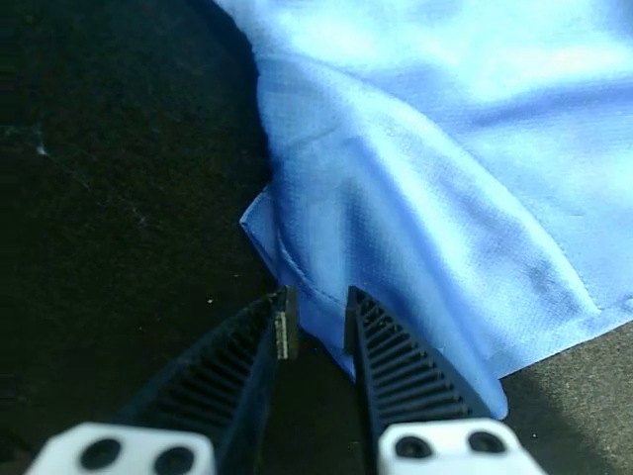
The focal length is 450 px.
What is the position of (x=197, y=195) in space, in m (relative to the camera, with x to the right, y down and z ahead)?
(-0.040, -0.013, 0.155)

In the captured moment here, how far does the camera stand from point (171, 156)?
0.150 metres

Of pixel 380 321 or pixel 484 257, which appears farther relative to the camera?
pixel 484 257

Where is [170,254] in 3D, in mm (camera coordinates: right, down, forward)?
(-51, 8, 163)

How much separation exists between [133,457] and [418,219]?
0.344 feet

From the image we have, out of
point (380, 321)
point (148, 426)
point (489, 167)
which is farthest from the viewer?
point (489, 167)

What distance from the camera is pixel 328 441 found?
19.4cm

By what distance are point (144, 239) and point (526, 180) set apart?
134 millimetres

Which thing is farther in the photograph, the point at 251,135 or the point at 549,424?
the point at 549,424

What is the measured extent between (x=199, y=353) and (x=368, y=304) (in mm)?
49

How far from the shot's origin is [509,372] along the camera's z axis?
181 mm

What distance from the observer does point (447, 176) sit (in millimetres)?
144

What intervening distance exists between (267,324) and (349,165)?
5.4cm

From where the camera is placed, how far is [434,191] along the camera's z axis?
0.476 feet

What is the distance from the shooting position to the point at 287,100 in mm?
137

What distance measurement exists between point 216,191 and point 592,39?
5.02 inches

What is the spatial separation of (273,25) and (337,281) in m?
0.083

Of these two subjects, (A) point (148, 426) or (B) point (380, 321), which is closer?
(A) point (148, 426)

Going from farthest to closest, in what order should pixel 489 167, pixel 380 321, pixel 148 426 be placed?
pixel 489 167, pixel 380 321, pixel 148 426

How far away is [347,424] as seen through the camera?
0.190 meters

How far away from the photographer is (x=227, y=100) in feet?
0.470

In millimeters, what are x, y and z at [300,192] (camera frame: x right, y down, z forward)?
(-4, -13, 143)

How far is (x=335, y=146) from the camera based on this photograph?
137 mm
